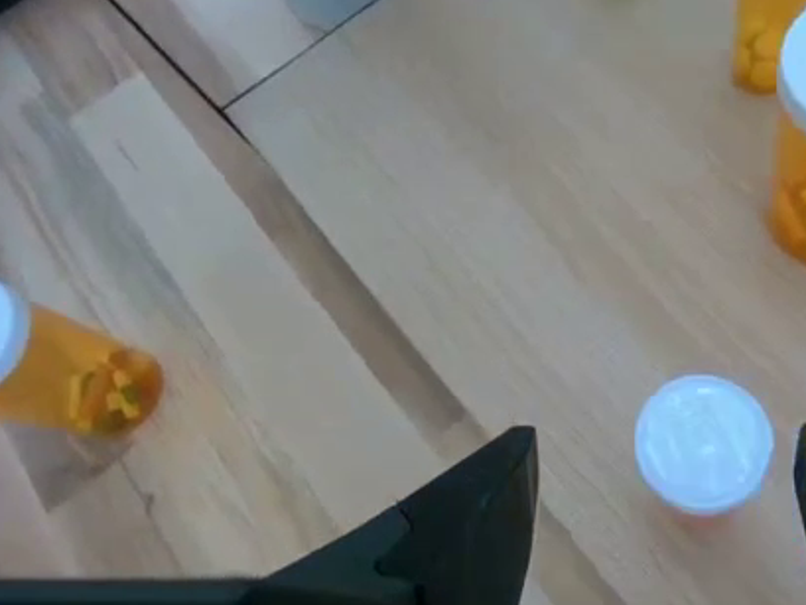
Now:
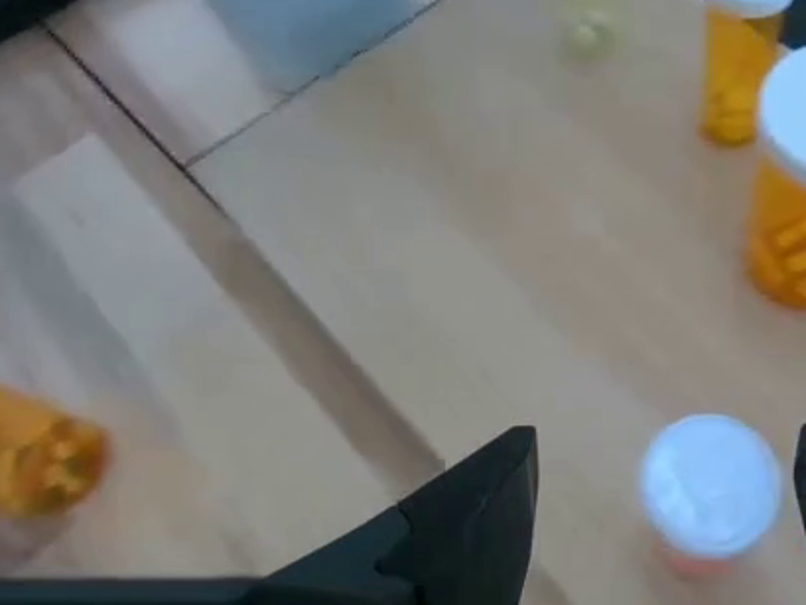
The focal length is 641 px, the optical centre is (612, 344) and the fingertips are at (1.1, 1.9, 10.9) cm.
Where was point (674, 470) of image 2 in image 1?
[670, 430]
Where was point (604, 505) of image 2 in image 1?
[609, 455]
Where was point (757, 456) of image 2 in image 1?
[751, 413]
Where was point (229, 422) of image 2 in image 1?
[267, 356]
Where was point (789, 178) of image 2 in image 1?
out of view
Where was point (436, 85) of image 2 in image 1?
[466, 25]
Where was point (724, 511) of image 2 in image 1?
[718, 467]
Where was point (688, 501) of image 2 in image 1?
[684, 459]
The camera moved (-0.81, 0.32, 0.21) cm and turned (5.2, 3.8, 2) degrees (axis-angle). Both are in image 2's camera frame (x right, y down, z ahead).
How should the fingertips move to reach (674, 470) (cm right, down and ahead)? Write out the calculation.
Same point in image 1: (670, 430)
Lens distortion: small
Corrected for the turn = (670, 430) rotated by (-5.2, -3.8, -2) degrees = (632, 488)
Shift in x = 632 − 674 = -42 px
Pixels from centre = 632 − 612 = 20 px
Depth = (focal length × move right − pixels from centre × move ahead) / shift = (641 × (-0.81) − 20 × 0.21) / (-42) = (-519.21 − 4.2) / (-42) = -523.41 / (-42) = 12.5 cm
Right of the camera = (x − centre x) × depth / focal length = (674 − 612) × 12.5 / 641 = 1.2 cm
Down from the camera = (y − centre y) × depth / focal length = (470 − 344) × 12.5 / 641 = 2.5 cm
From the fingertips = (right, down, depth) − fingertips = (1.2, 2.5, 12.5) − (1.1, 1.9, 10.9) = (0.1, 0.6, 1.6) cm
Between the fingers? maybe
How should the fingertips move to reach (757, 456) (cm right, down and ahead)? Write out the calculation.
Same point in image 1: (751, 413)
Lens distortion: small
Corrected for the turn = (751, 413) rotated by (-5.2, -3.8, -2) degrees = (712, 467)
Shift in x = 712 − 757 = -45 px
Pixels from centre = 712 − 612 = 100 px
Depth = (focal length × move right − pixels from centre × move ahead) / shift = (641 × (-0.81) − 100 × 0.21) / (-45) = (-519.21 − 21) / (-45) = -540.21 / (-45) = 12.0 cm
Right of the camera = (x − centre x) × depth / focal length = (757 − 612) × 12.0 / 641 = 2.7 cm
Down from the camera = (y − centre y) × depth / focal length = (456 − 344) × 12.0 / 641 = 2.1 cm
From the fingertips = (right, down, depth) − fingertips = (2.7, 2.1, 12.0) − (1.1, 1.9, 10.9) = (1.6, 0.2, 1.1) cm
Between the fingers? maybe
